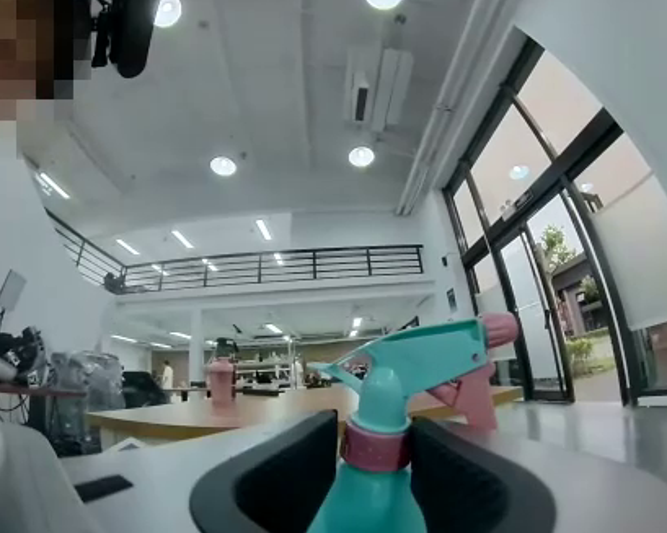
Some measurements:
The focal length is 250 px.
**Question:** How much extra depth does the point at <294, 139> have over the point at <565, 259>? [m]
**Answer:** Something like 2.40 m.

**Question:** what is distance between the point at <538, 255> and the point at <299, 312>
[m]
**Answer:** 4.46 m

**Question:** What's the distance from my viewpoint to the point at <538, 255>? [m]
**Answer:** I'd say 2.37 m.

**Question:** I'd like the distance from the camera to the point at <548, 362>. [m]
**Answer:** 2.10 m from the camera.

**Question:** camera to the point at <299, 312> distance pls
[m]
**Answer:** 5.24 m.

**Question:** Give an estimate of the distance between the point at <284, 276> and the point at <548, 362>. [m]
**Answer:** 4.90 m or so.

